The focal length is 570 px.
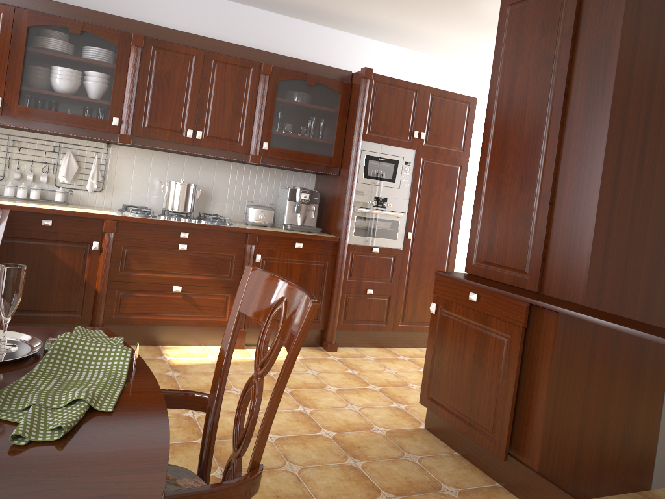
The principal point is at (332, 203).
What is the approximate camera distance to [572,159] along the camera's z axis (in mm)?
2409

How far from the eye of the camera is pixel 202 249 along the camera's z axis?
374cm

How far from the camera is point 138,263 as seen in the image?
11.7ft

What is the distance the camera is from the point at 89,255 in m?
3.46

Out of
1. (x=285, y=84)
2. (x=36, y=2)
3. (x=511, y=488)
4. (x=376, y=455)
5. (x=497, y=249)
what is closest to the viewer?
(x=511, y=488)

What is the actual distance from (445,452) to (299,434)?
26.7 inches

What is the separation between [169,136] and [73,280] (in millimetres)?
1059

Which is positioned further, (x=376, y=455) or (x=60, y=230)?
(x=60, y=230)

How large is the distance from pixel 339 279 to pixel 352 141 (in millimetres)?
987

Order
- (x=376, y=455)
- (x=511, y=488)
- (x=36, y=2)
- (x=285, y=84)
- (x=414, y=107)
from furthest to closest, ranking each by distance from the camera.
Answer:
(x=414, y=107), (x=285, y=84), (x=36, y=2), (x=376, y=455), (x=511, y=488)

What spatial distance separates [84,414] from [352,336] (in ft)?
11.8

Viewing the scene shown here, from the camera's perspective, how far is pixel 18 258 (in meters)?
3.30

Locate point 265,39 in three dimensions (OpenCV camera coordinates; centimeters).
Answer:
(-52, -126, 442)

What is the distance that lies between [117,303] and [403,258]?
206cm

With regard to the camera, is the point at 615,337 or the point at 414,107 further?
the point at 414,107

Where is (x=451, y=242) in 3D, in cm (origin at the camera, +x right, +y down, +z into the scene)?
(95, 31, 458)

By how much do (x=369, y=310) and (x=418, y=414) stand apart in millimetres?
1287

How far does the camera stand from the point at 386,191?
430 cm

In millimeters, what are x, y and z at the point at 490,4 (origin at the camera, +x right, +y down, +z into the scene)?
(1012, -1271, 3673)

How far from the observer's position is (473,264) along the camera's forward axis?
9.43 feet

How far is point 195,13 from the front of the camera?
4.19m

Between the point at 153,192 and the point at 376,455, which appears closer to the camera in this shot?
the point at 376,455

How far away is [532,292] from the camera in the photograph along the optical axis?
2.47 m
